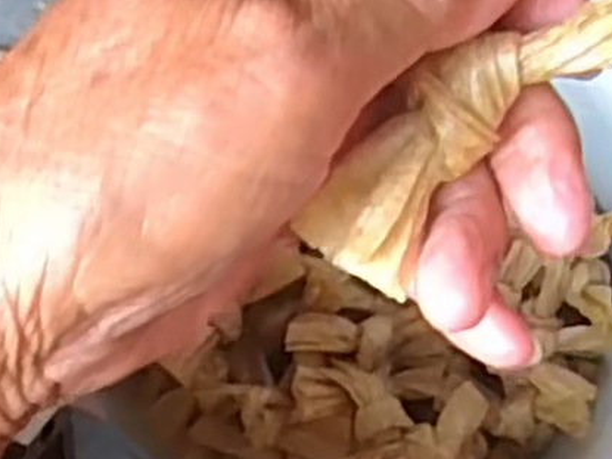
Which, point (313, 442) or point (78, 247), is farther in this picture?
point (313, 442)

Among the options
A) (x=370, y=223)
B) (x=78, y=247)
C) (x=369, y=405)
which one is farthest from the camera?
(x=369, y=405)

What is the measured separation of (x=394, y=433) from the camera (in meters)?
0.442

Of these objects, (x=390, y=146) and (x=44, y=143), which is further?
(x=390, y=146)

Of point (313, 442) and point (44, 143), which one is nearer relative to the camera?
point (44, 143)

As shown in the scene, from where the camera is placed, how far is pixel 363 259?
0.602ft

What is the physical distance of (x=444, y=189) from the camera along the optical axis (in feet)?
0.639

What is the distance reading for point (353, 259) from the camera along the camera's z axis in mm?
184

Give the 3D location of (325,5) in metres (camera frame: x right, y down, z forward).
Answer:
(0.003, -0.033, 0.158)

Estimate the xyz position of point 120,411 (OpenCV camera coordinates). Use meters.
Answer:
(-0.081, 0.080, 0.496)

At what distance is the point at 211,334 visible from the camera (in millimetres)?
472

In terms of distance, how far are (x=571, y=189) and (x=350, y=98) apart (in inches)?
2.12

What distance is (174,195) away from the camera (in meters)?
0.151

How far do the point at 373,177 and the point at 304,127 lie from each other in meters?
0.038

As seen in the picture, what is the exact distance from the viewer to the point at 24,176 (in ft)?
0.499

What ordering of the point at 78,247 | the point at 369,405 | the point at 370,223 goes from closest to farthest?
the point at 78,247 < the point at 370,223 < the point at 369,405

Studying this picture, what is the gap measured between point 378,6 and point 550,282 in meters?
0.332

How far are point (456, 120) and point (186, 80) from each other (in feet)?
0.177

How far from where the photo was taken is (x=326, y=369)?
455mm

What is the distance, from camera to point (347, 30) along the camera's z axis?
156 millimetres

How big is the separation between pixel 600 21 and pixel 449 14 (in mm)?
30

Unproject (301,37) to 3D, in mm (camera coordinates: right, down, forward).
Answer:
(-1, -27, 153)

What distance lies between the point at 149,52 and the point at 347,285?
0.334 meters
